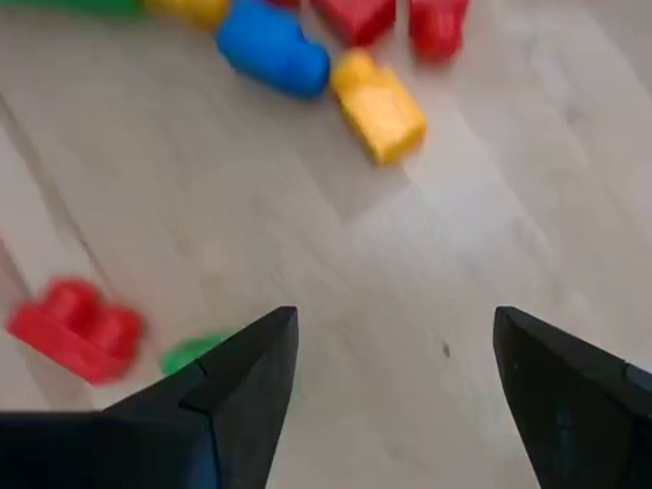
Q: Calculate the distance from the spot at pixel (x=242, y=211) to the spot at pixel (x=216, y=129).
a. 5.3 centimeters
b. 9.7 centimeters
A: a
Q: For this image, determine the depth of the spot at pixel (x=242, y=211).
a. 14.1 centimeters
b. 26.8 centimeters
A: b
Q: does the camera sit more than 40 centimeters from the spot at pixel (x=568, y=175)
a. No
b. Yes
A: a
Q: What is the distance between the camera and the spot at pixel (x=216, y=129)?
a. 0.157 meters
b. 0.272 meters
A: b
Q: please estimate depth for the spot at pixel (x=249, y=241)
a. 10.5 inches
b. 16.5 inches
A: a
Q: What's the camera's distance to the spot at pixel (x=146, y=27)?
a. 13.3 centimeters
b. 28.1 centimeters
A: b
